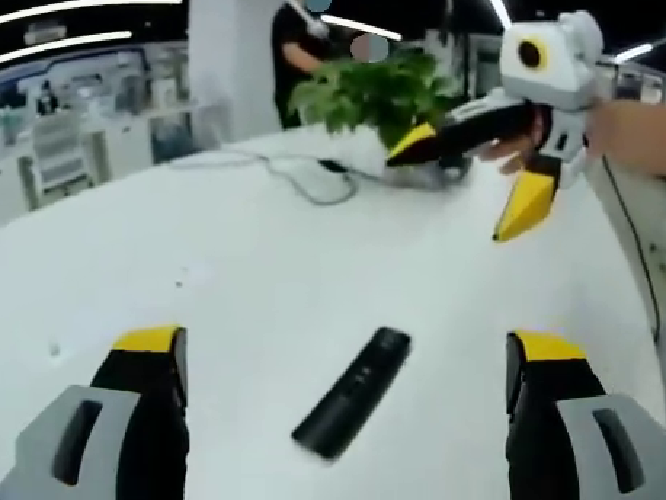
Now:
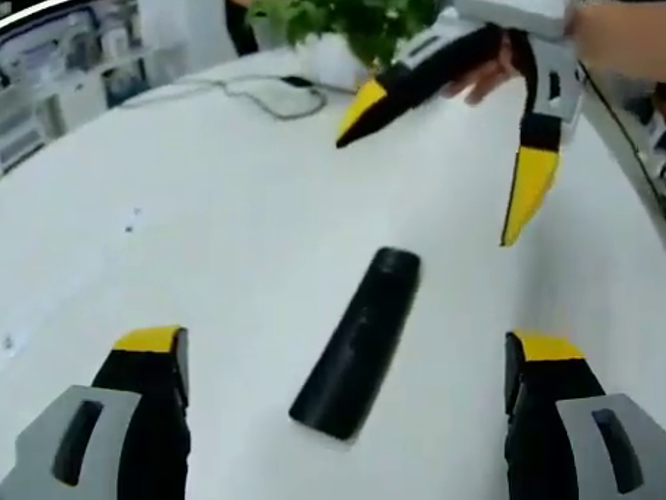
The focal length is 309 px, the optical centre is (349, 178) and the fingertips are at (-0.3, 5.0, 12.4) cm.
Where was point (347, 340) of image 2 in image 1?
[342, 391]
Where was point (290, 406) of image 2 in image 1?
[293, 429]
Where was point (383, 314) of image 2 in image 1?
[374, 376]
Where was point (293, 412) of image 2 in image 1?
[295, 434]
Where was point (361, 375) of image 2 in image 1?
[350, 416]
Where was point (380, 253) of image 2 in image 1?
[379, 332]
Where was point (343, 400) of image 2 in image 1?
[334, 431]
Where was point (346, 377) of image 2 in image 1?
[339, 415]
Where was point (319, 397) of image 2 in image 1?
[317, 425]
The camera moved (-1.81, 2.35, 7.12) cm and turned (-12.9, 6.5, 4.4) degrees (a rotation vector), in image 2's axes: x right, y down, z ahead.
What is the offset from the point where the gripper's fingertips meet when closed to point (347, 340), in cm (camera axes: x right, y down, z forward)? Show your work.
Same point in image 1: (342, 391)
Lens distortion: too large to triangulate
Depth by eye ≈ 17.7 cm
Right of the camera ≈ -0.1 cm
Down from the camera ≈ 10.3 cm
Offset = (right, down, depth) - fingertips = (-0.1, 10.3, 17.7) - (-0.3, 5.0, 12.4) = (0.2, 5.3, 5.3) cm
Between the fingers? no
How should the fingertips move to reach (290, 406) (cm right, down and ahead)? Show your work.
Same point in image 1: (293, 429)
Lens distortion: too large to triangulate
Depth by eye ≈ 14.6 cm
Right of the camera ≈ -3.6 cm
Down from the camera ≈ 13.7 cm
Offset = (right, down, depth) - fingertips = (-3.6, 13.7, 14.6) - (-0.3, 5.0, 12.4) = (-3.3, 8.7, 2.2) cm
Between the fingers? no
